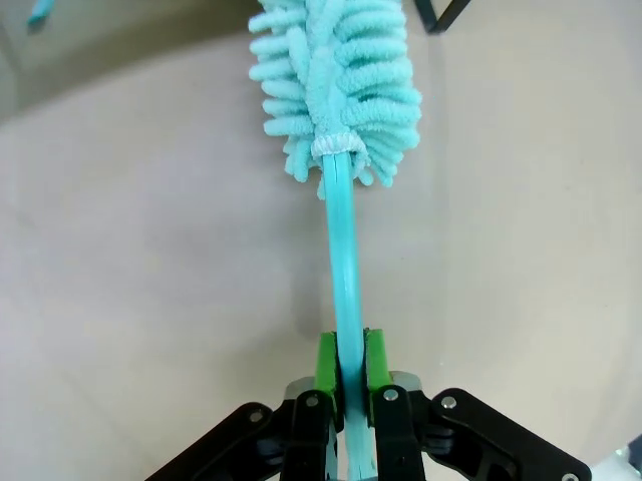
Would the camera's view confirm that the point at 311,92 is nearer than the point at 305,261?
Yes

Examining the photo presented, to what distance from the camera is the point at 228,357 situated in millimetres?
206

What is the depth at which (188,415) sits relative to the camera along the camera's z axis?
20.6cm

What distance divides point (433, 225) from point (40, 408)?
314 mm

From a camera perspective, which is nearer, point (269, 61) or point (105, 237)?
point (269, 61)

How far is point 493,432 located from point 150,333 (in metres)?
0.193

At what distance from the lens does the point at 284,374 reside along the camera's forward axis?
21.0 cm

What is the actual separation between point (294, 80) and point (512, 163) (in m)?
0.162

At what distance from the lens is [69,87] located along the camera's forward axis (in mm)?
186

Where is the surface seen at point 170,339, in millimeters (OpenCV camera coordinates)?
(-95, 56, 203)

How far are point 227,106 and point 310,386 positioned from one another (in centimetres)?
16.2

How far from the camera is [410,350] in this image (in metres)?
0.216

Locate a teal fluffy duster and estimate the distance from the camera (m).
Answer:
(336, 81), 0.118 m

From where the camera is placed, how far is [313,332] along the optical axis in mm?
210

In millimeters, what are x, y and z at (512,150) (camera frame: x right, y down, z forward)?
(123, -64, 215)

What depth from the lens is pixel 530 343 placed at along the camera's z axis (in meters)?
0.224

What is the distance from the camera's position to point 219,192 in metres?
0.201

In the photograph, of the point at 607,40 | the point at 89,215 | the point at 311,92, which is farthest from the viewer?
the point at 607,40
